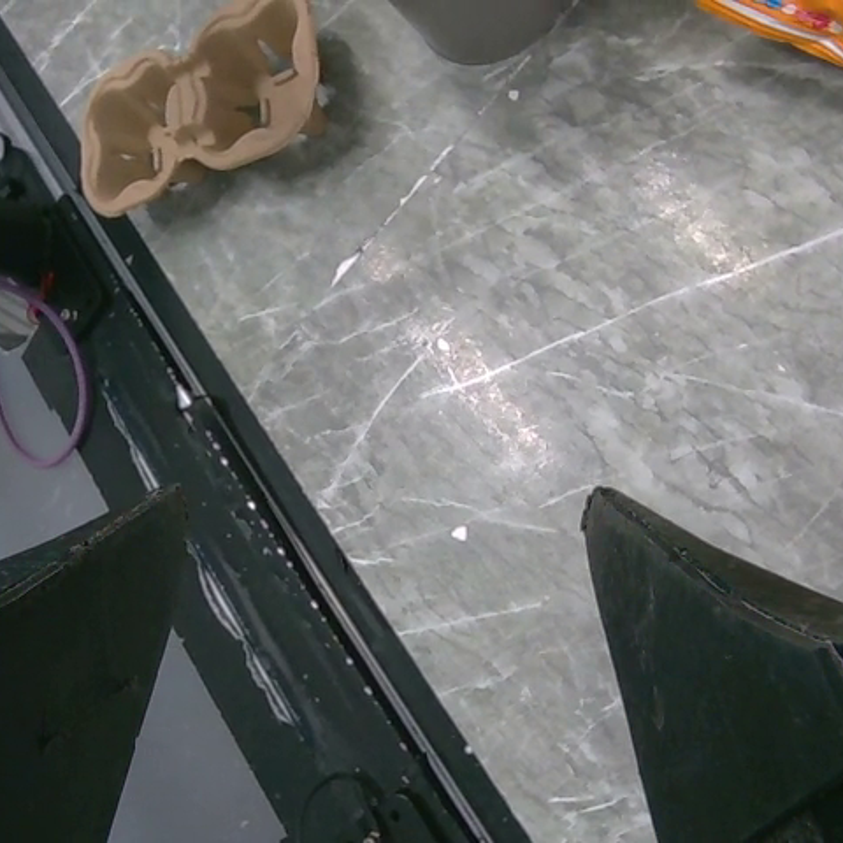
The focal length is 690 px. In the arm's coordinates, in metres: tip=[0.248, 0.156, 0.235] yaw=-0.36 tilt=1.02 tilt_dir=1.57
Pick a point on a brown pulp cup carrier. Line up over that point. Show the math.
Brown pulp cup carrier: at (171, 118)
Spot straight below the gripper: (632, 475)
Offset right in the picture ≈ -0.283 m
Offset up in the picture ≈ 0.231 m
Picture right, in the arm's axes = (cos(yaw), sin(yaw)) = (cos(-0.36), sin(-0.36)) = (0.936, -0.352)
Picture up, in the arm's axes = (-sin(yaw), cos(yaw)) = (0.352, 0.936)
Move = offset right × picture right + offset up × picture up = -0.283 × (0.936, -0.352) + 0.231 × (0.352, 0.936) = (-0.184, 0.316) m
Target = tip + move = (0.248, 0.156) + (-0.184, 0.316) = (0.064, 0.472) m
Length of the move = √((-0.184)² + 0.316²) = 0.366 m
Lined up to begin with (within 0.02 m)? 0.366 ≥ 0.02, so no
